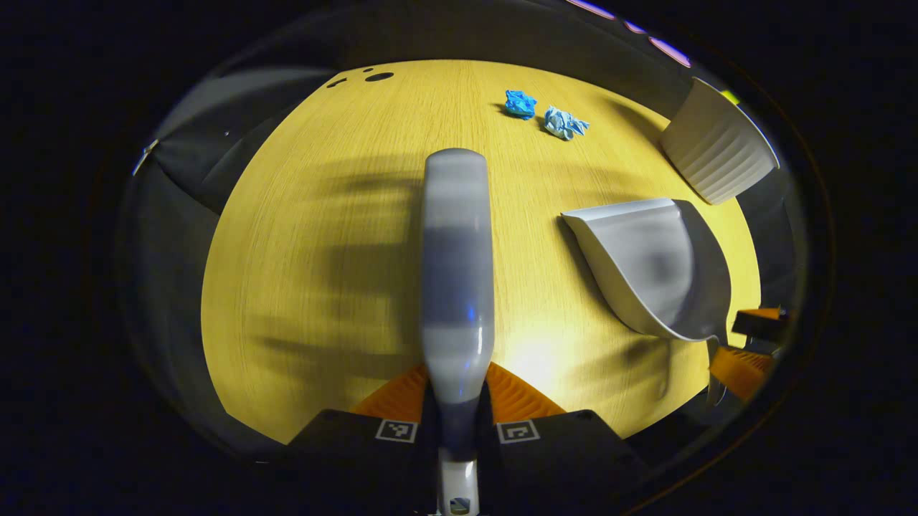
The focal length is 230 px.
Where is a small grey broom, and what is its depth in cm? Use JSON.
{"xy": [457, 250], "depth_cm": 10.9}
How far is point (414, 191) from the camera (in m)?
0.18
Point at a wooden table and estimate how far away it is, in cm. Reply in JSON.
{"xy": [300, 271], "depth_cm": 15.4}
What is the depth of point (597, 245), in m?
0.15
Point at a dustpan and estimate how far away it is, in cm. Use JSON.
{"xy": [645, 265], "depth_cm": 16.8}
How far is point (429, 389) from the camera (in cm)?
10.3
